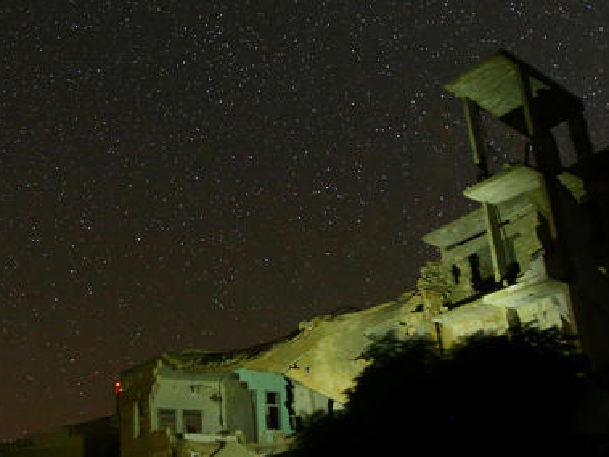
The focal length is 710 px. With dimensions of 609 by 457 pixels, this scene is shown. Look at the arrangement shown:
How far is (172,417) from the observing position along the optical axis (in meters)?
30.0

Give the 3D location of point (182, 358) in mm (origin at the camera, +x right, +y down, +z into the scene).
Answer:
(-5134, 5476, 29427)

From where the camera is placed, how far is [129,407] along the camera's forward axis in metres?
30.3

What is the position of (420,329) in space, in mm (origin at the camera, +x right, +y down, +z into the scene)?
(3892, 3475, 25227)

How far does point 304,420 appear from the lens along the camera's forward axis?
39.2 feet

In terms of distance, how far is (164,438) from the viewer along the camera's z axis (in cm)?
2862

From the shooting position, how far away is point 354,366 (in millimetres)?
25691

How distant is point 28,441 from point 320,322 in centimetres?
1915

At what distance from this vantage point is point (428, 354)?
11171 mm

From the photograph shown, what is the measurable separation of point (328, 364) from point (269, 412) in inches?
293

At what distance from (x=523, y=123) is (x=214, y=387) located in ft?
54.2

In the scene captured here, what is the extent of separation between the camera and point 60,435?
34690 mm

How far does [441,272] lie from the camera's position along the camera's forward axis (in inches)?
1065

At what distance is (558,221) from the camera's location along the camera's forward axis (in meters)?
24.2

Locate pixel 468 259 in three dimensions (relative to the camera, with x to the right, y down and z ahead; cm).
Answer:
(615, 125, 2864)

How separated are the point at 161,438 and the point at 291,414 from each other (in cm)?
642
